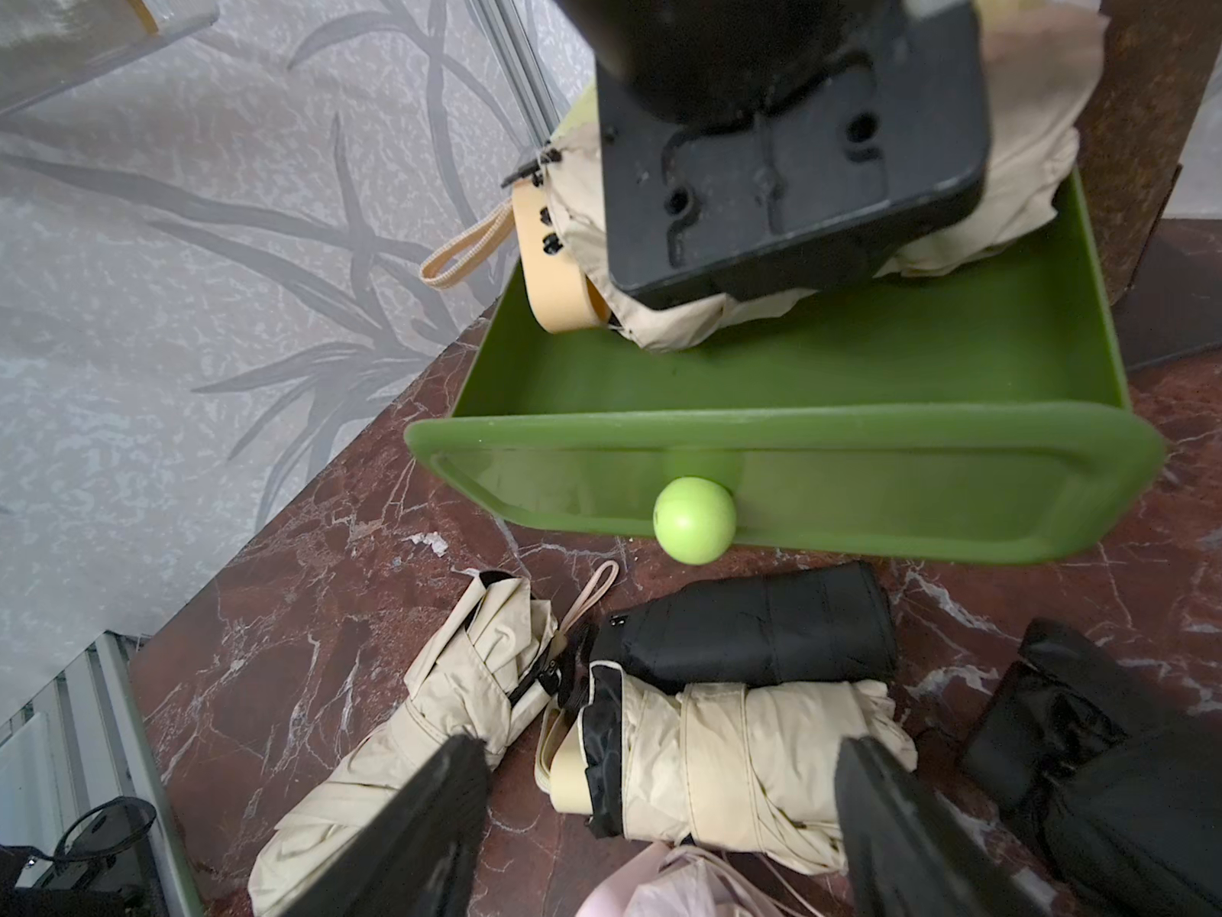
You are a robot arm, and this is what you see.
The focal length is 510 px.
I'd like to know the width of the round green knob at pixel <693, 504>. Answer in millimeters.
23 mm
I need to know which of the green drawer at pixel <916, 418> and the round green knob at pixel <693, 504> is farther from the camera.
the round green knob
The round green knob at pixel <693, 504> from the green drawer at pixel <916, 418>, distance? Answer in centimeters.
6.0 cm
